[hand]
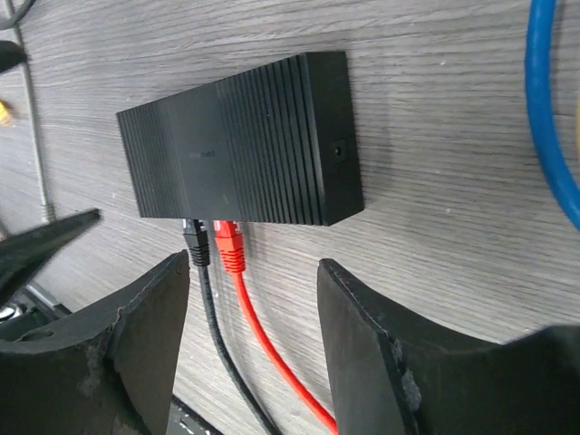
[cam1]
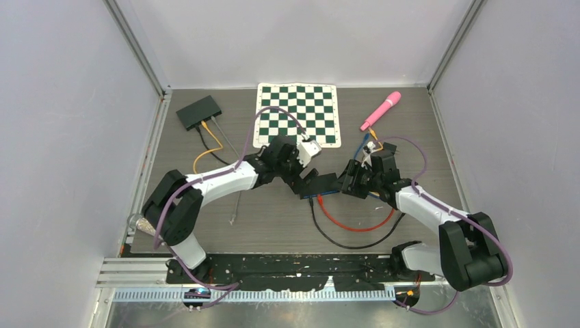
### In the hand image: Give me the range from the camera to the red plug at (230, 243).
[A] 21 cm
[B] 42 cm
A

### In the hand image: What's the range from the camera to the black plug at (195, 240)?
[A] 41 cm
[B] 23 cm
B

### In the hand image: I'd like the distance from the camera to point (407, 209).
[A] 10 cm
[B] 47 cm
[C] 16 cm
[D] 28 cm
C

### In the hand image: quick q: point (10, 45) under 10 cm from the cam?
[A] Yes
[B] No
B

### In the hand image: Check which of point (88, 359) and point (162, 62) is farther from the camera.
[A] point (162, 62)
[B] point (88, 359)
A

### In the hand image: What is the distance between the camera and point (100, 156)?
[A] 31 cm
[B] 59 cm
A

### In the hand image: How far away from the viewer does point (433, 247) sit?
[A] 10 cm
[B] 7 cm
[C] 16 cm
C

